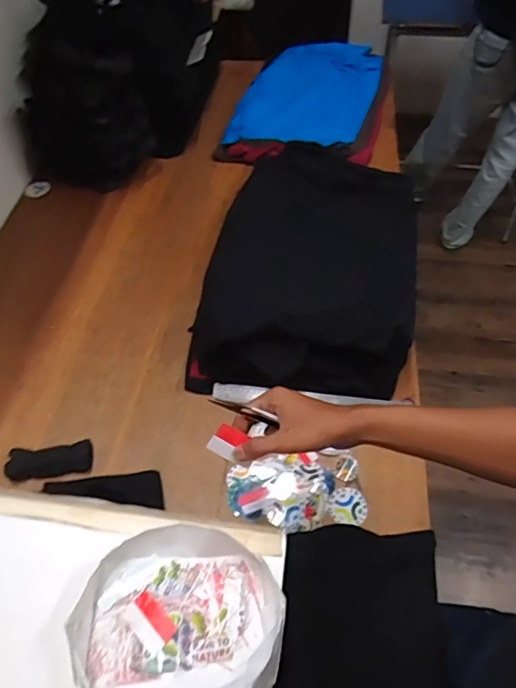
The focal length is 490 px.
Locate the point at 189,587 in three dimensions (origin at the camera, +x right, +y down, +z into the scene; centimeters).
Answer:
(-7.1, 25.1, 50.5)

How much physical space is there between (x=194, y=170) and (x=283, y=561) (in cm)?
96.3

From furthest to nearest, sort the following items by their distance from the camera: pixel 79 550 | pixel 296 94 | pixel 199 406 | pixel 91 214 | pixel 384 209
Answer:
pixel 296 94, pixel 91 214, pixel 384 209, pixel 199 406, pixel 79 550

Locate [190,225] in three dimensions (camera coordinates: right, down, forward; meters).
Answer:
(-0.144, -0.253, 1.047)

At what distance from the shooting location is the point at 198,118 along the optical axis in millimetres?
1315

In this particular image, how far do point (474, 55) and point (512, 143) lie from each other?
1.127 ft

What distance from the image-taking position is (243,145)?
46.49 inches

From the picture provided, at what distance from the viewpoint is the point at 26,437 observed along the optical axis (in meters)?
0.80

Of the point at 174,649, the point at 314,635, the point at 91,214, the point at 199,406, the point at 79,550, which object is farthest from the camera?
the point at 91,214

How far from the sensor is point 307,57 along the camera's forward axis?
1390mm

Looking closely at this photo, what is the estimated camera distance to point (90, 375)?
2.905ft

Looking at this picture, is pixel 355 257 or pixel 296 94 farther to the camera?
pixel 296 94

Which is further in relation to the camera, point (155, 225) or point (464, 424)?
point (155, 225)

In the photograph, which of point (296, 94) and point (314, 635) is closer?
point (314, 635)

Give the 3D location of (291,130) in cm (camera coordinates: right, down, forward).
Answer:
(8.0, -50.7, 116.0)

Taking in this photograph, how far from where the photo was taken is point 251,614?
493 mm

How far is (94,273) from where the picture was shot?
1.00m

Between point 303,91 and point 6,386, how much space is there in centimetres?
100.5

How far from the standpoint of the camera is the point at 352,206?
98.4cm

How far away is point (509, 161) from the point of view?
1.72 meters

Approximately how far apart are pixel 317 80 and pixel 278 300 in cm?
80.1

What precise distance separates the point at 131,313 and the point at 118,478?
0.33 m

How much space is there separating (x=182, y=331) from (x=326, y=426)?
0.46m
